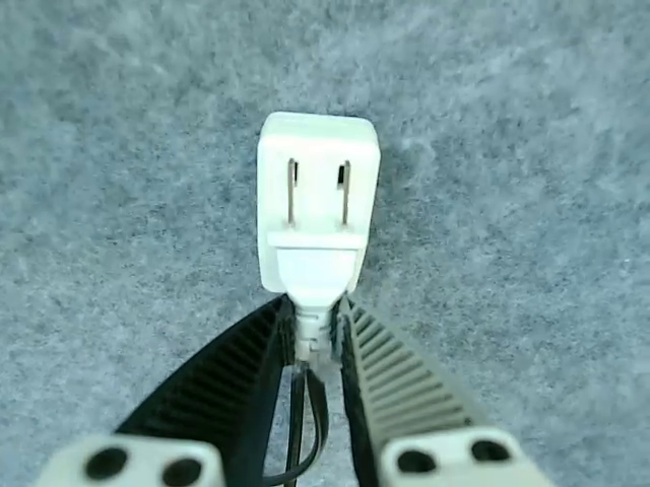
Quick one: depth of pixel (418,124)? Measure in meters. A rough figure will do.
0.12
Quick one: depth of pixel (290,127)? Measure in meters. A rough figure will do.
0.11
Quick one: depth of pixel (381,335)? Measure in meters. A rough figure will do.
0.11
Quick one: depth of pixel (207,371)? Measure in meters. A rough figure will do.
0.10
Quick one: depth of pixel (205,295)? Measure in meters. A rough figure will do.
0.16
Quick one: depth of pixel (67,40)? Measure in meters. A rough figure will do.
0.11
